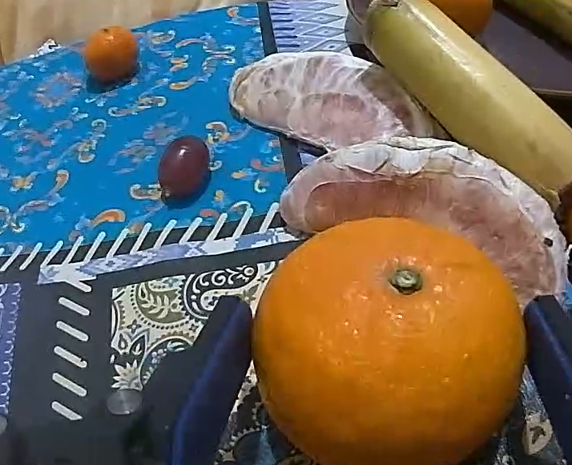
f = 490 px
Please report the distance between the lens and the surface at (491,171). About 0.147 m.
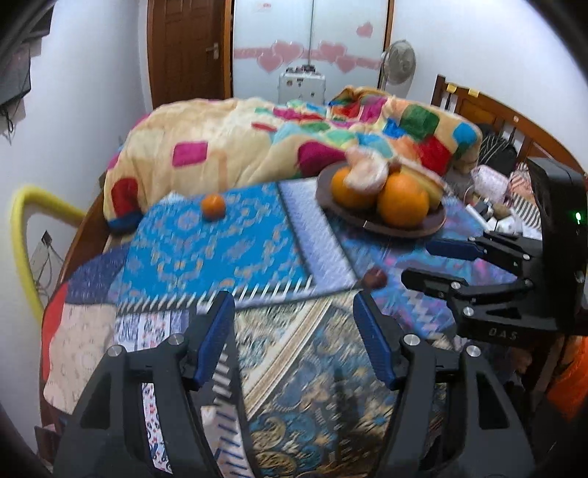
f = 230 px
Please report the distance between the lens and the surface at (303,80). About 1.413 m.
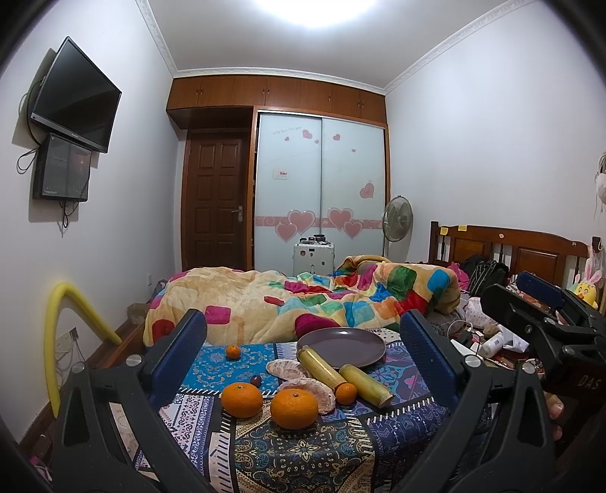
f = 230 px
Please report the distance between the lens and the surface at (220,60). About 1.778 m.
